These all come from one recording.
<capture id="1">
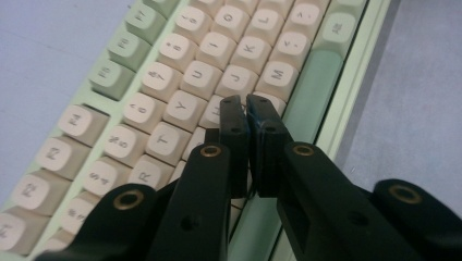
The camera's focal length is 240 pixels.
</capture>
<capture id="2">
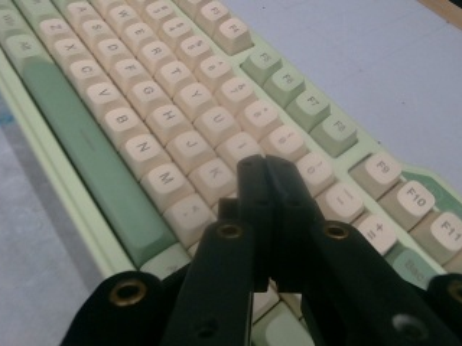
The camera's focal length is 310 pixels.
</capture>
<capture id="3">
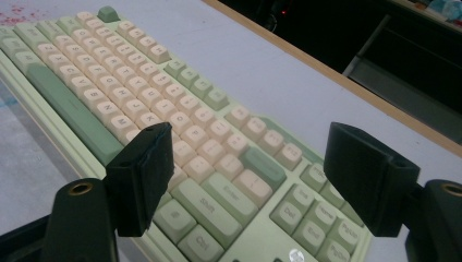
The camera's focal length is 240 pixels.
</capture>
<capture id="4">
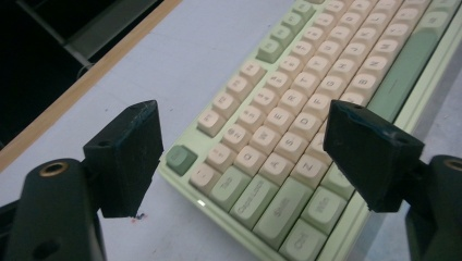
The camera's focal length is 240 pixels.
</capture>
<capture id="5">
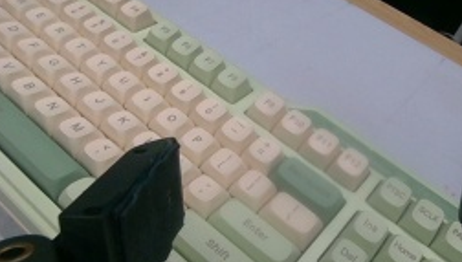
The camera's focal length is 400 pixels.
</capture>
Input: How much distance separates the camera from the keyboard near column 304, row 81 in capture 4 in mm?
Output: ~183 millimetres
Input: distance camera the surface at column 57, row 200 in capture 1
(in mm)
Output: ~114 millimetres
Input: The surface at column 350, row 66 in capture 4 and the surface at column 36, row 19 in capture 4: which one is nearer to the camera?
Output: the surface at column 350, row 66 in capture 4
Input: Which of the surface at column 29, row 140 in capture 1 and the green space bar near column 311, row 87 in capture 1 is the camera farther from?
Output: the surface at column 29, row 140 in capture 1
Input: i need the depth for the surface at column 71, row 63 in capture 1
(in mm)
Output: ~181 millimetres
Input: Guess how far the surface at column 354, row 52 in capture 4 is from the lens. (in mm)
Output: ~182 millimetres
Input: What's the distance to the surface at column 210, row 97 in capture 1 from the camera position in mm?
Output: ~122 millimetres
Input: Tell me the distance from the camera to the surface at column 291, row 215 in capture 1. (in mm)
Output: ~74 millimetres
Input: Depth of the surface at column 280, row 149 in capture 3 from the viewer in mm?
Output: ~198 millimetres
